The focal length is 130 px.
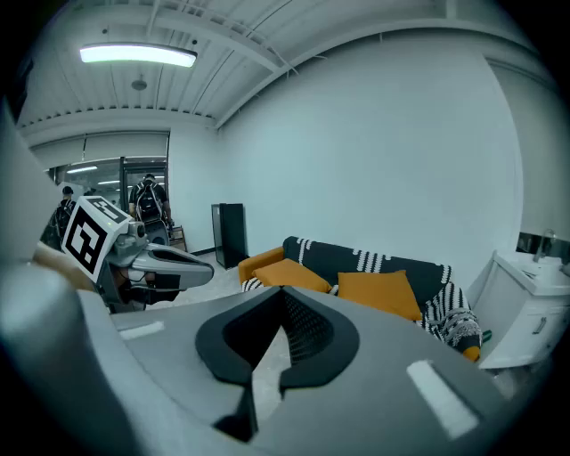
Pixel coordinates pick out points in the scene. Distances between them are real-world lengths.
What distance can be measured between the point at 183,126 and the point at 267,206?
7.586ft

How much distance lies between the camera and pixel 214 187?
2.429 metres

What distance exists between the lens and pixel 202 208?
234.6 cm

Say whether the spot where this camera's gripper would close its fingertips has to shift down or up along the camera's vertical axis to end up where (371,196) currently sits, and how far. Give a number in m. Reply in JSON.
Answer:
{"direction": "up", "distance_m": 0.298}

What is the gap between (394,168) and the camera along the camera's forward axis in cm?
80.4

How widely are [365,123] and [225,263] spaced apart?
2.478 metres

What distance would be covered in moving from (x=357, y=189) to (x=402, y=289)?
824mm

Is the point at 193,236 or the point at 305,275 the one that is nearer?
the point at 305,275

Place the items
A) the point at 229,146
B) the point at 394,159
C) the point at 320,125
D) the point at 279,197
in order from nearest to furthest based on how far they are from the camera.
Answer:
the point at 394,159 < the point at 320,125 < the point at 279,197 < the point at 229,146

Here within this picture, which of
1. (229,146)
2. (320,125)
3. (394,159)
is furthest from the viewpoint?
(229,146)

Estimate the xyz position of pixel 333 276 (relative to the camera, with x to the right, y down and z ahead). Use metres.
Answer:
(0.442, 0.460, 1.161)

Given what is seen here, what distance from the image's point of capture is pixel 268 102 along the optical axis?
146.9cm

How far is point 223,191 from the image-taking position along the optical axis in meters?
2.524

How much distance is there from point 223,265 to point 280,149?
1934mm

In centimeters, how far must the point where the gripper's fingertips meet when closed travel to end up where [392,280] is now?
106.0

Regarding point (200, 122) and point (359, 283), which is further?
point (200, 122)

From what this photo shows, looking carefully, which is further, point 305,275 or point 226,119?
point 226,119

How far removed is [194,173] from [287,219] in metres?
2.033

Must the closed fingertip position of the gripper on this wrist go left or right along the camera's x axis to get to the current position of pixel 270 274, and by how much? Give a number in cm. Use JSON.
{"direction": "left", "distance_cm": 11.1}

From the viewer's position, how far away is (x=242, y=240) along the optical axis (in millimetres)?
2201

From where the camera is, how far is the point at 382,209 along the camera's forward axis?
921 millimetres

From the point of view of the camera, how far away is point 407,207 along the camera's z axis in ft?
2.604

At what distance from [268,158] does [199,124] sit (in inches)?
73.84

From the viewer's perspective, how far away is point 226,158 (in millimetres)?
2311

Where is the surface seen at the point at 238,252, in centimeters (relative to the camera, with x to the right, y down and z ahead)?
(-79.8, 43.3, 217.1)

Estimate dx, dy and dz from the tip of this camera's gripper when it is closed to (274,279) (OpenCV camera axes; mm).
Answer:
(-74, 335, 846)

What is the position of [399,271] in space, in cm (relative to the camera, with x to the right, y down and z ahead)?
(86.7, 33.9, 81.7)
